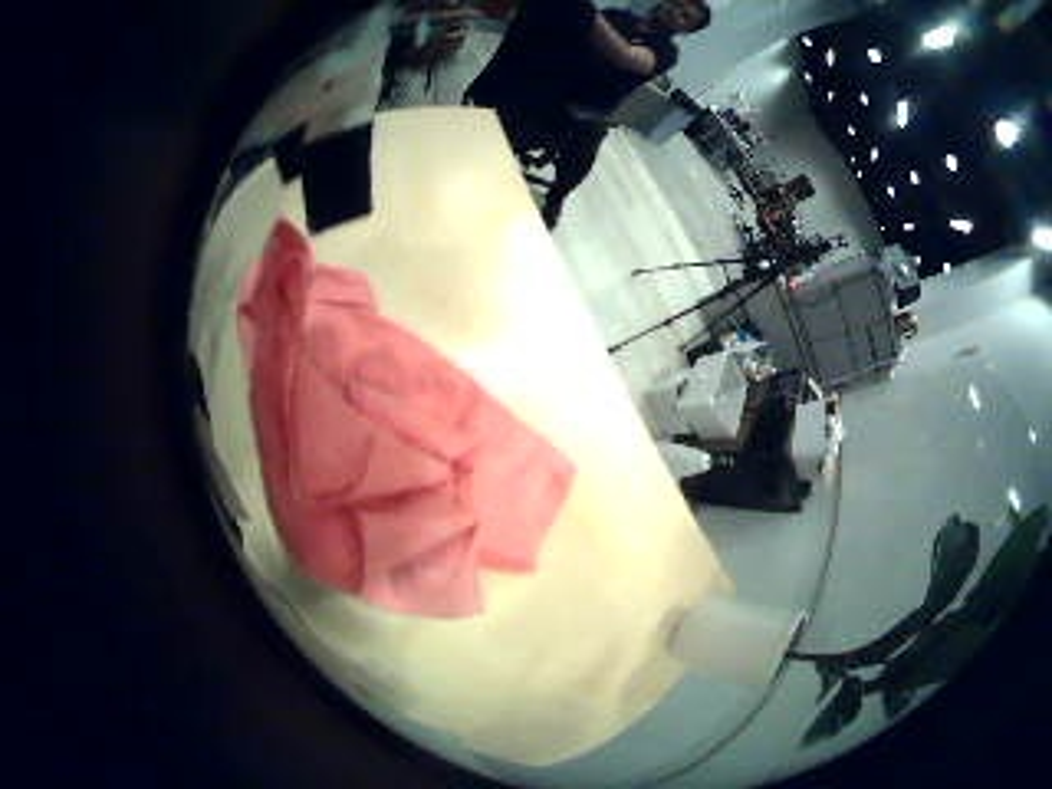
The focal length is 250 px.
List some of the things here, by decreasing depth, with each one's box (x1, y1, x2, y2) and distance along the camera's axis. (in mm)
- white box: [644, 368, 690, 437], 1288 mm
- white box: [677, 352, 746, 441], 1108 mm
- white box: [792, 401, 828, 480], 844 mm

